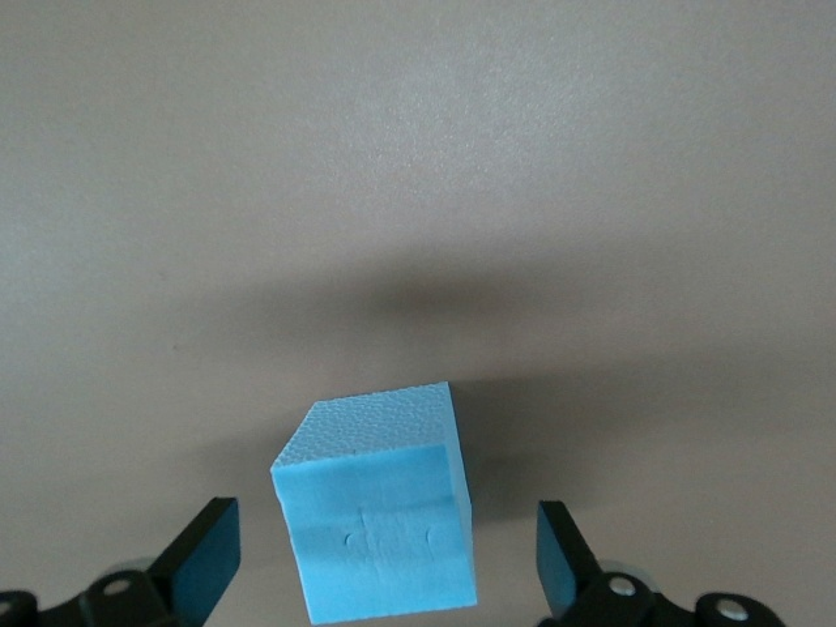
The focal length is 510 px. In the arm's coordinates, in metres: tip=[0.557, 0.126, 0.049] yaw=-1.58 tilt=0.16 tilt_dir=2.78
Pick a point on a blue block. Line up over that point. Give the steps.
Blue block: pixel (370, 483)
Where the gripper would land: (390, 510)
Gap right in the image ≈ -0.003 m
Gap up in the image ≈ 0.017 m
Image right, in the arm's axes = (cos(yaw), sin(yaw)) = (cos(-1.58), sin(-1.58)) = (-0.009, -1.000)
Image up, in the arm's axes = (-sin(yaw), cos(yaw)) = (1.000, -0.009)
Move = gap right × image right + gap up × image up = -0.003 × (-0.009, -1.000) + 0.017 × (1.000, -0.009) = (0.017, 0.003) m
Target = tip + move = (0.557, 0.126) + (0.017, 0.003) = (0.574, 0.129) m
Length of the move = √(0.017² + 0.003²) = 0.017 m
Lined up to begin with (within 0.02 m)? 0.017 < 0.02, so yes
